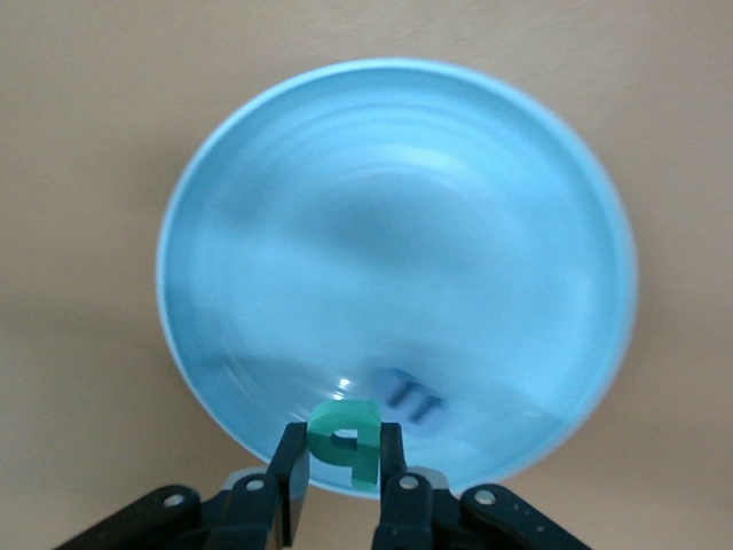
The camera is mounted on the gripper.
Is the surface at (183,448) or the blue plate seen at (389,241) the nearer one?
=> the blue plate seen at (389,241)
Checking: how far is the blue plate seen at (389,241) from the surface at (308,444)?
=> 92 mm
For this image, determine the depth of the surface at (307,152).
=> 187 mm
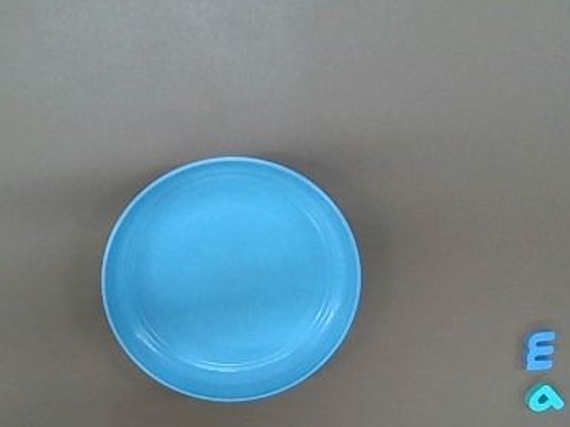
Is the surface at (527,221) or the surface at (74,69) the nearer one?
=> the surface at (74,69)
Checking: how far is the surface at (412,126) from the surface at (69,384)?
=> 345 mm
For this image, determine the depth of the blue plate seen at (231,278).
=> 469 mm
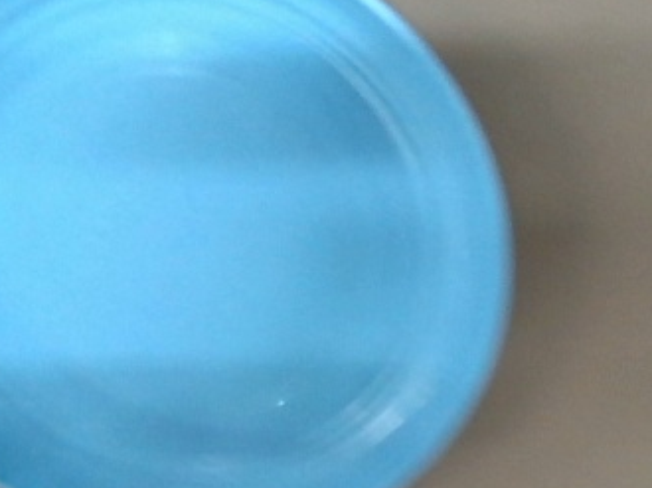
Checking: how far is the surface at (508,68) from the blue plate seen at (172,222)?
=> 109 mm
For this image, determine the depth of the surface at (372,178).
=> 230 mm
